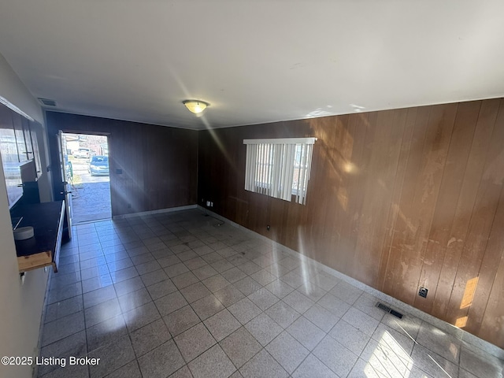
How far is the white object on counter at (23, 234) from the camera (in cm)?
135.4
